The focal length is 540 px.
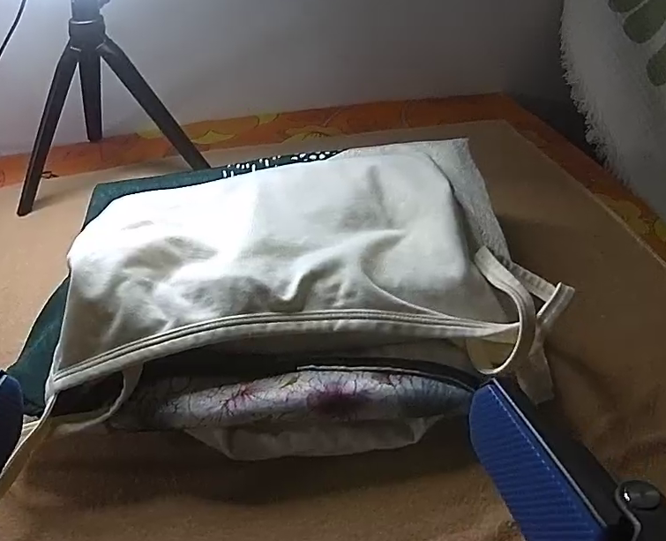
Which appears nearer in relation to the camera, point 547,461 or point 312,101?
point 547,461

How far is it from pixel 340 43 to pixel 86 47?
28.2cm

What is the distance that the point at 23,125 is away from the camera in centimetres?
50.5

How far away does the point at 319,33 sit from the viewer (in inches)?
21.51

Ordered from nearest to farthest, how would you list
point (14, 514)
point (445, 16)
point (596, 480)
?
point (596, 480)
point (14, 514)
point (445, 16)

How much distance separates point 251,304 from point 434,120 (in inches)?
15.86

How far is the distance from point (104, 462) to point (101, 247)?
11.2 cm

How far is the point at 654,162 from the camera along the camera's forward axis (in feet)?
1.643

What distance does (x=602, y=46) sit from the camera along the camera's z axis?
0.511m

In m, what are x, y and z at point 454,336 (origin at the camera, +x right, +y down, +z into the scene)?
(0.060, 0.033, 0.260)

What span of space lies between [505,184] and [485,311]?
24.4 cm

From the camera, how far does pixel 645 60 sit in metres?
0.482

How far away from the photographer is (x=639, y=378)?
0.980ft

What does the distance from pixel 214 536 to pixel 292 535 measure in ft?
0.117

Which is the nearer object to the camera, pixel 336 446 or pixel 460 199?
pixel 336 446

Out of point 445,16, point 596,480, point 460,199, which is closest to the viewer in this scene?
point 596,480

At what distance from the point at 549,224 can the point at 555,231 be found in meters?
0.011

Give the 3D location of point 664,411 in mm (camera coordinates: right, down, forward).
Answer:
(201, 87, 274)

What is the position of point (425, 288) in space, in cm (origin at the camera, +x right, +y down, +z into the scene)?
(4.7, 0.9, 27.5)

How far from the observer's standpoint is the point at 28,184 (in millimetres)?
416

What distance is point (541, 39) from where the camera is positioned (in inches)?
24.46

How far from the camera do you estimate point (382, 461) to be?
10.27 inches

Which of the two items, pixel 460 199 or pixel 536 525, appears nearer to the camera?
pixel 536 525
